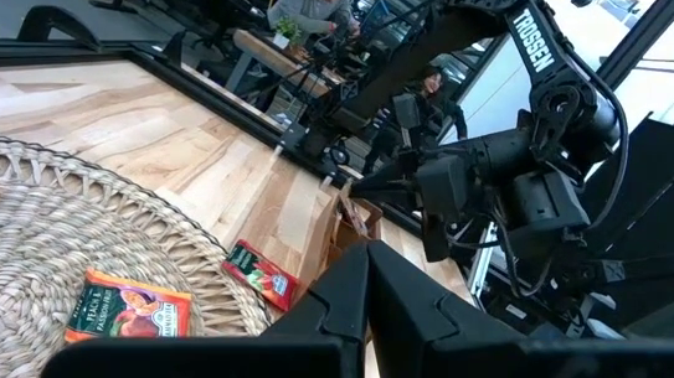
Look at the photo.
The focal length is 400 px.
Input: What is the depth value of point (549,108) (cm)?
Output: 38.2
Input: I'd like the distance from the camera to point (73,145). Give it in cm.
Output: 40.2
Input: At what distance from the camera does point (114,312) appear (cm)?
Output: 25.8
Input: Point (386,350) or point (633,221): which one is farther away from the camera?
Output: point (633,221)
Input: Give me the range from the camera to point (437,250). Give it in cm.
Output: 44.7
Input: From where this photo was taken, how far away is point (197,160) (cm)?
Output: 53.3
